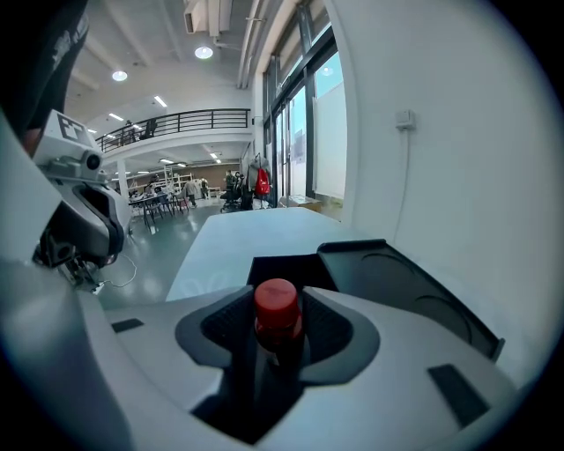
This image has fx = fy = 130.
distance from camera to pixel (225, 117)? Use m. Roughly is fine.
It's roughly 3.67 m from the lens.
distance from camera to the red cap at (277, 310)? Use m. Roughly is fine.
It's roughly 0.08 m from the lens.
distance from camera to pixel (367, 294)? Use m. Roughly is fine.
It's roughly 0.12 m from the lens.
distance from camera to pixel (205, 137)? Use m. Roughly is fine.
It's roughly 3.74 m from the lens.
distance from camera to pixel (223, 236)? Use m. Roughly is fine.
It's roughly 0.44 m from the lens.
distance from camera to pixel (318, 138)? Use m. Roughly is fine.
It's roughly 1.48 m from the lens.
